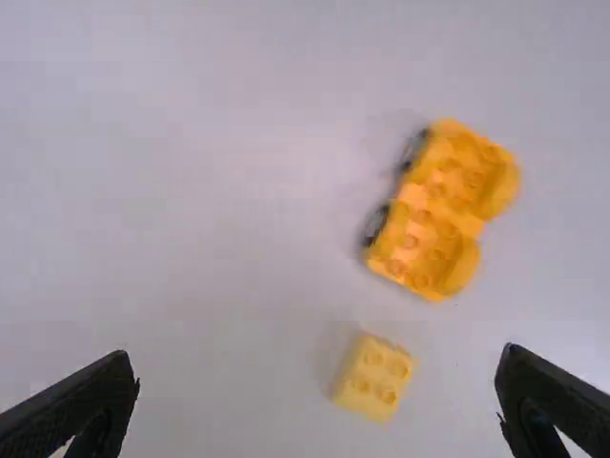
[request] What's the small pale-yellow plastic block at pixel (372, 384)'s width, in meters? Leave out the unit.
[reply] 0.036
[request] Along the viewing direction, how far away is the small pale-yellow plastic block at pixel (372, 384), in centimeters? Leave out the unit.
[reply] 20.6
